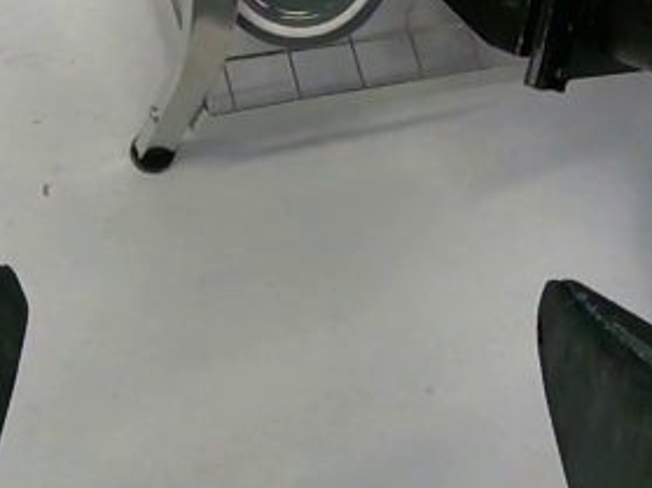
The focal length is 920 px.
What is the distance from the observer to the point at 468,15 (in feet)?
1.34

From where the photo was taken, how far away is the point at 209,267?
0.49m

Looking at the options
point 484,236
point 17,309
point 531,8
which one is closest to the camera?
point 17,309

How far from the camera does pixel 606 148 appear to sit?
0.60m

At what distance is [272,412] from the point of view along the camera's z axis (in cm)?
49.0

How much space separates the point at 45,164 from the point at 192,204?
0.08 m

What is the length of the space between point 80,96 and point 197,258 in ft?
0.35

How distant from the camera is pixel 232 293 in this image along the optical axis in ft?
1.63

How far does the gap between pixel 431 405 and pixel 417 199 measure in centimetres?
12.0

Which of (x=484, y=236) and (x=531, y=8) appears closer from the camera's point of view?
(x=531, y=8)

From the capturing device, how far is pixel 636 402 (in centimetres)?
10.5

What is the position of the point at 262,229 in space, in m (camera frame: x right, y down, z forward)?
(-0.035, -0.008, 0.510)

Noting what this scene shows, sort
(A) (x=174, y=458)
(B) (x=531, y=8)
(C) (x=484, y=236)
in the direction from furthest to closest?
(C) (x=484, y=236) → (A) (x=174, y=458) → (B) (x=531, y=8)

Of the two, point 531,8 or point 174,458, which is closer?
point 531,8

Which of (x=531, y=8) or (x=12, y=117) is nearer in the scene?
(x=531, y=8)

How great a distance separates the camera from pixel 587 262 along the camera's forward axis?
578 mm

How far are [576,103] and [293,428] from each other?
287 millimetres

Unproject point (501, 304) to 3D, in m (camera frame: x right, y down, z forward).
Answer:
(0.104, 0.036, 0.551)

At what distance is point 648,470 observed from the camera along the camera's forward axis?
0.10 meters

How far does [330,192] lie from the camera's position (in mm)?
529

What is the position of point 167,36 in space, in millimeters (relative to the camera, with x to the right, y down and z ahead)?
(-91, -119, 516)

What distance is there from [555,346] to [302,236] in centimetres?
37.9
